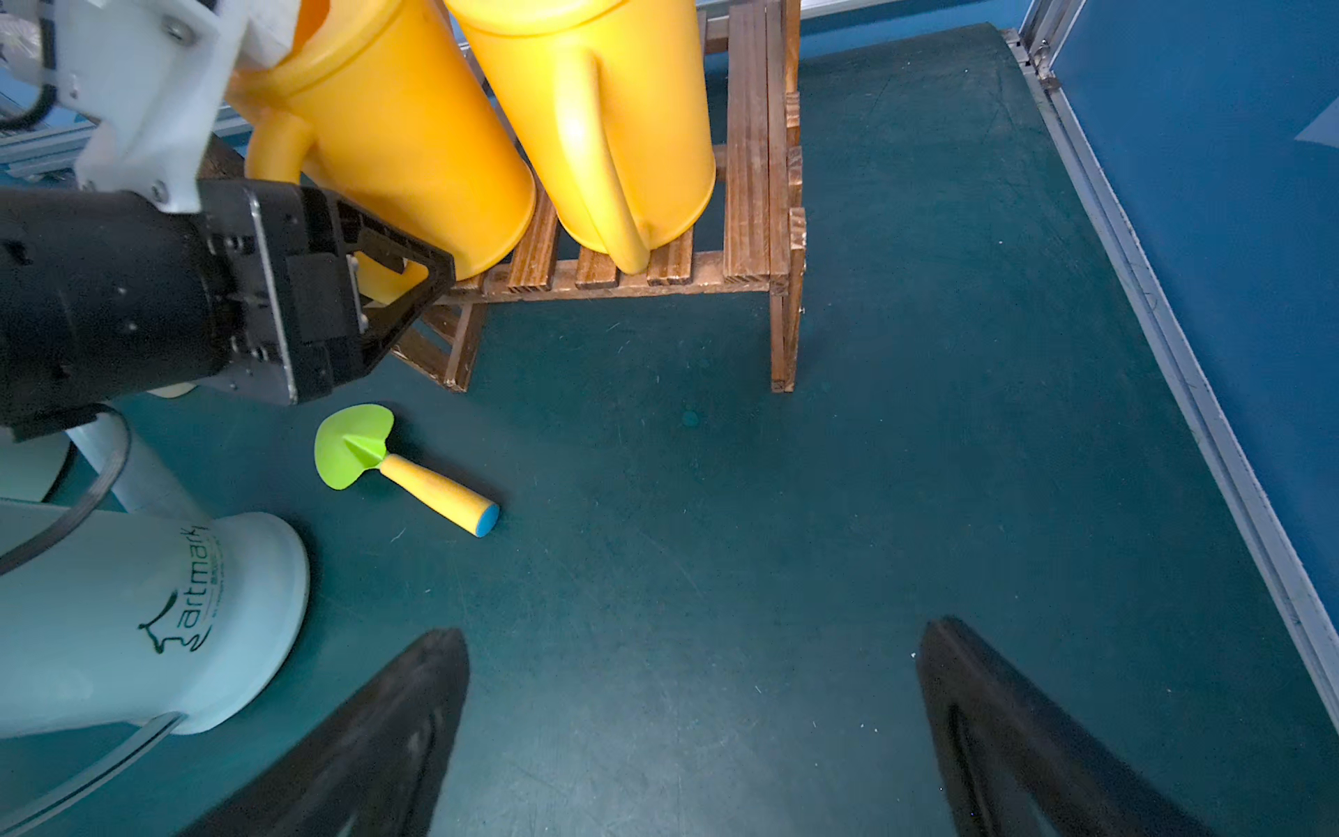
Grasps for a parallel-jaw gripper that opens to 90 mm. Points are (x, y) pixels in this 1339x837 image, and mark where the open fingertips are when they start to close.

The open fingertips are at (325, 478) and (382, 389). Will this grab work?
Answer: No

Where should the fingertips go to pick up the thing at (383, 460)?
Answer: [[391, 492], [424, 451]]

